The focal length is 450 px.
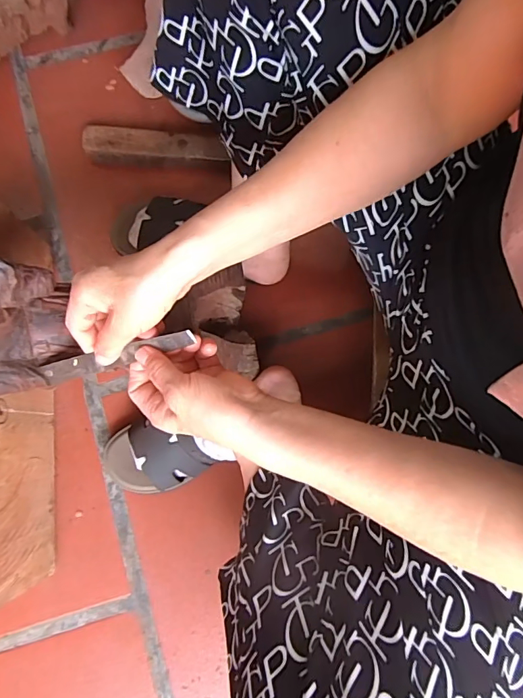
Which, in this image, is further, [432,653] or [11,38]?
[11,38]

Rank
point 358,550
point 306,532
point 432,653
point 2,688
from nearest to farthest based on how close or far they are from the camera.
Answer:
point 432,653, point 358,550, point 306,532, point 2,688

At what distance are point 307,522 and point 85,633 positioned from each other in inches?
13.14

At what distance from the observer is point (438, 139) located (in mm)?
302

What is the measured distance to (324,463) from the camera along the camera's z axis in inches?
12.45

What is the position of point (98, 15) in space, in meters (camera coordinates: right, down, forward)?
(-0.257, -0.520, 0.677)

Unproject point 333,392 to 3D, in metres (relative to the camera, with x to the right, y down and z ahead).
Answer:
(0.093, 0.056, 0.599)

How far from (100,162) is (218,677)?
2.230ft

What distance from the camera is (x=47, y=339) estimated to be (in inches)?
14.96

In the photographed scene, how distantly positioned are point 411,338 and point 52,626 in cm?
52.4

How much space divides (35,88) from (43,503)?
0.59 metres

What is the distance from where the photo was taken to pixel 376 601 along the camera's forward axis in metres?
0.34

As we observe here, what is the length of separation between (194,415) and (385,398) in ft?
0.62

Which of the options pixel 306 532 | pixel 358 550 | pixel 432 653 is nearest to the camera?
pixel 432 653

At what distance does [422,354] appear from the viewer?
0.38 metres

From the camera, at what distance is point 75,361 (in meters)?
0.38

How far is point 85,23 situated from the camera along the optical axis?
26.25 inches

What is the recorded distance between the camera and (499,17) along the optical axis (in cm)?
23.2

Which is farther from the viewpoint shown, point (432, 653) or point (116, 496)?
point (116, 496)

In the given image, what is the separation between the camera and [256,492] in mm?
430

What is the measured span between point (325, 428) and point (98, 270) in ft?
0.67

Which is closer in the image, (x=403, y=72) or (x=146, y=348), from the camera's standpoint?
(x=403, y=72)

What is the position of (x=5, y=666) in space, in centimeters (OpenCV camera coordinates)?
(-29.8, 36.7, 51.2)
